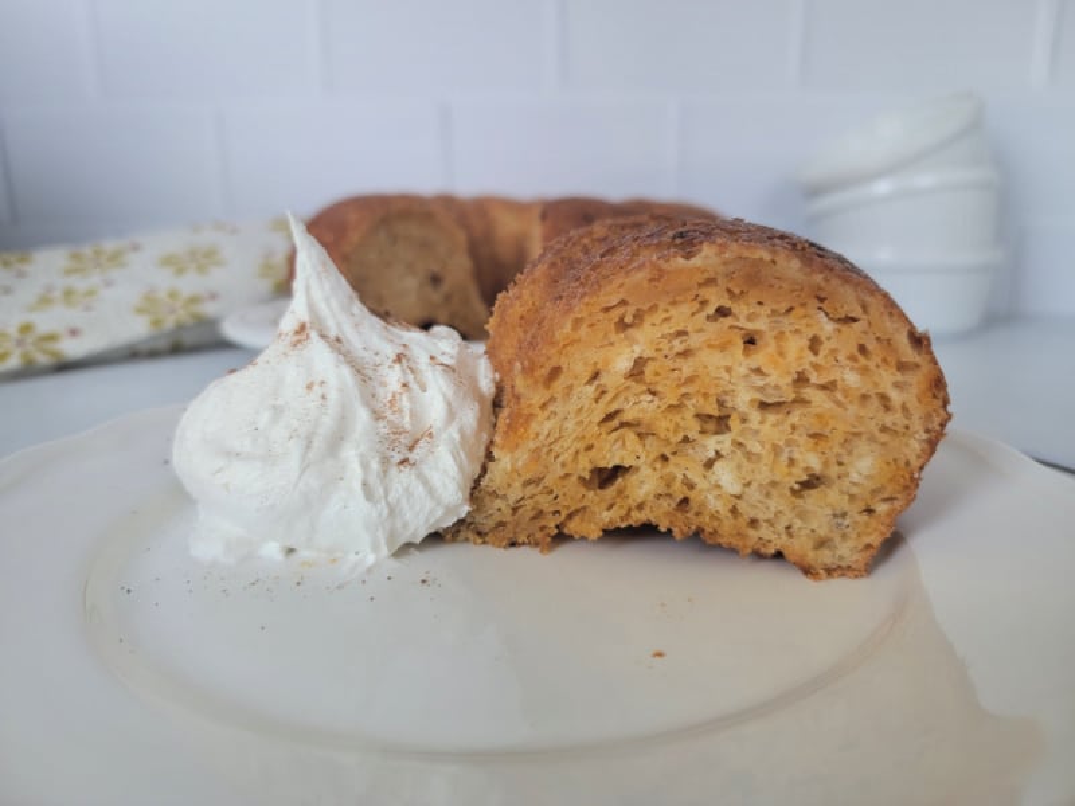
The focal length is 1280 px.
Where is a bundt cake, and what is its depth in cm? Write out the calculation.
Pixel: (703, 395)
Endpoints: (499, 379), (945, 417)
Span in pixels = √((945 − 499)² + (417 − 379)²) = 448 px
True span ≈ 9.0 cm
Distance = focal length × true span / span in pixels = 1280 × 9.0 / 448 = 25.7 cm
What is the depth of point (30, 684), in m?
0.224
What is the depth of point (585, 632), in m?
0.242
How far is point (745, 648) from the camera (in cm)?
23.6
